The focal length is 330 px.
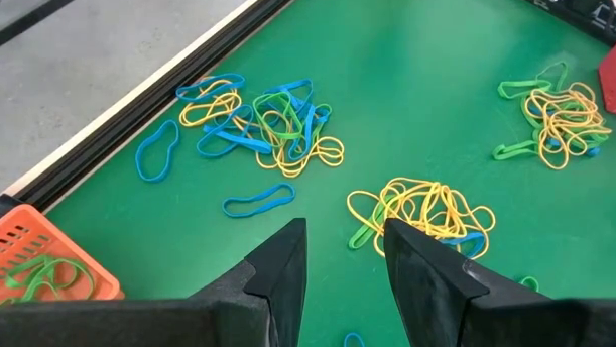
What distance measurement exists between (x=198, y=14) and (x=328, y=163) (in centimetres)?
149.1

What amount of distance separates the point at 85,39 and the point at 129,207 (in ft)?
4.876

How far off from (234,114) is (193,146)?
59 mm

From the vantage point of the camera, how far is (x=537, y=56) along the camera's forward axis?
19.26 inches

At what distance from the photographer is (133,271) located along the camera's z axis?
31.0cm

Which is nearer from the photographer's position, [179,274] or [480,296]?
[480,296]

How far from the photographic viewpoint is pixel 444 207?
36.8cm

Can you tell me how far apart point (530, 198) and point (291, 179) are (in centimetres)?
29.1

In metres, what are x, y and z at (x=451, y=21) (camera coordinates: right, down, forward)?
(0.222, -0.235, 0.500)

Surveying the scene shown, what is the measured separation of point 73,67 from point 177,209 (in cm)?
142.0

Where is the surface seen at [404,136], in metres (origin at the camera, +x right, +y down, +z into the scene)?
(0.121, -0.046, 0.405)

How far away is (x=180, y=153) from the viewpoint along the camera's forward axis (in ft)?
1.195

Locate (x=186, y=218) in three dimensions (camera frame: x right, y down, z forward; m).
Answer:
(-0.125, 0.046, 0.337)

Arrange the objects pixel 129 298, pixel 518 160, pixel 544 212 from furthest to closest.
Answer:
pixel 518 160, pixel 544 212, pixel 129 298

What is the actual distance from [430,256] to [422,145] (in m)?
0.351

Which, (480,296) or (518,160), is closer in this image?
(480,296)

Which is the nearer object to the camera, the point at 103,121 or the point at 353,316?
the point at 353,316

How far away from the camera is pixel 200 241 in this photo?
1.078 ft

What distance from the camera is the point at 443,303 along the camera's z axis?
6.6 cm

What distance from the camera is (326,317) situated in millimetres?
312

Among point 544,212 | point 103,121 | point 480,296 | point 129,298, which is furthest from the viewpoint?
point 544,212

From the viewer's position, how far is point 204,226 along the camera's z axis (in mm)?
335

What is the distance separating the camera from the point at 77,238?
31.8cm
